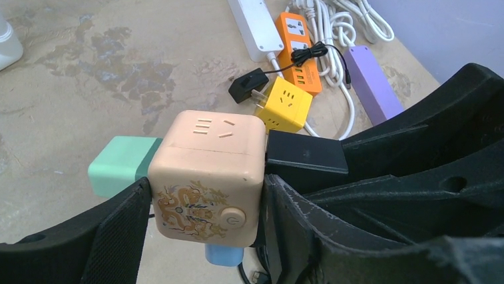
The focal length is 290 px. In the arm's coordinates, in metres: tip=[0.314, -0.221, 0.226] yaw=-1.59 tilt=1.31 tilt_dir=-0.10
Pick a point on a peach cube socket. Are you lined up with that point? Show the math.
Peach cube socket: pixel (209, 160)
Spot straight below the gripper: (210, 179)
Error right in the image ≈ -0.004 m
Error up in the image ≈ 0.005 m
Image right, in the arm's axes = (cos(yaw), sin(yaw)) = (cos(-1.59), sin(-1.59)) = (-0.019, -1.000)
Image up, in the arm's axes = (-sin(yaw), cos(yaw)) = (1.000, -0.019)
Move = error right · image right + error up · image up = -0.004 · (-0.019, -1.000) + 0.005 · (1.000, -0.019) = (0.005, 0.004) m
Target = tip + move = (0.314, -0.221) + (0.005, 0.004) = (0.319, -0.217) m
Distance to move = √(0.005² + 0.004²) = 0.006 m
Lined up (within 0.02 m)? 0.006 < 0.02, so yes
